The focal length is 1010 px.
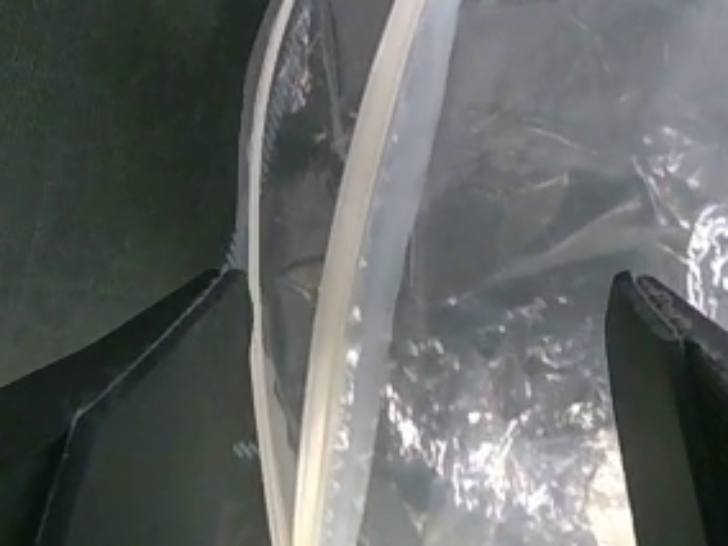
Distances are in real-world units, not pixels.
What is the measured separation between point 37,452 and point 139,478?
0.064 feet

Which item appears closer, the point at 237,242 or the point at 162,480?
the point at 162,480

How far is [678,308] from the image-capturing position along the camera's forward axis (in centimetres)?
13.1

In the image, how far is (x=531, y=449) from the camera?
17.2cm

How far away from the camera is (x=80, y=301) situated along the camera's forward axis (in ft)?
0.60

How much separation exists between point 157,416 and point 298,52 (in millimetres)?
93

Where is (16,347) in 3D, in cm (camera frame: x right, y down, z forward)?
(-6.0, 1.3, 18.2)

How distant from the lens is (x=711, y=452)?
0.320 ft

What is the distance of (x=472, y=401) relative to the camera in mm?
171

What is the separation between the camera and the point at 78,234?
0.588 ft

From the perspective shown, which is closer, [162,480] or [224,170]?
[162,480]

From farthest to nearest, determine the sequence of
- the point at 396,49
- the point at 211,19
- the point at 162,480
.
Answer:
the point at 211,19, the point at 396,49, the point at 162,480

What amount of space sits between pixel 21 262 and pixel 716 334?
116 mm

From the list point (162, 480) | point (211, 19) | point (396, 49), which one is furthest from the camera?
point (211, 19)

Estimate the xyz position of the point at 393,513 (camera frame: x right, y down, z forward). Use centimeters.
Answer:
(0.5, 4.1, 17.7)

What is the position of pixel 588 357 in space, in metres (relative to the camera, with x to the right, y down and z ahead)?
(0.039, 0.014, 0.171)

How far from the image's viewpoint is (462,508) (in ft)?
0.57

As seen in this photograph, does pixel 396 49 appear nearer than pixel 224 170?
Yes

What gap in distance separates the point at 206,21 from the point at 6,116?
0.120 feet

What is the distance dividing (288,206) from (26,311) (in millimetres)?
49

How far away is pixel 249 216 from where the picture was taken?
187mm

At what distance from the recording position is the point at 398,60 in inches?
5.67
